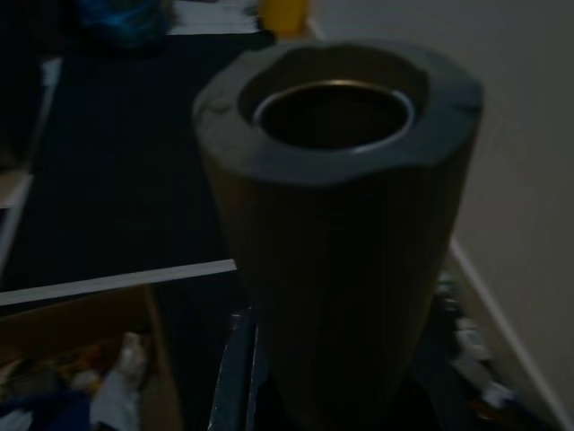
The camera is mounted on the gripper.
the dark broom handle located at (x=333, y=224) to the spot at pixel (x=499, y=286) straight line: 90cm
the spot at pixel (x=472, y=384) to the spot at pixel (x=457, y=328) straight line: 13cm
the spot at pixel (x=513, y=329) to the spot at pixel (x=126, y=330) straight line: 81cm
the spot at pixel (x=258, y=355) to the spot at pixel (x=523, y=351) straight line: 88cm
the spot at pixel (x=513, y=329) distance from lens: 77cm
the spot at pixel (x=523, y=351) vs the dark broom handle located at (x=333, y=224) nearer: the dark broom handle located at (x=333, y=224)
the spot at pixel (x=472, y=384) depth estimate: 78cm
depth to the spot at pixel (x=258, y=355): 7cm
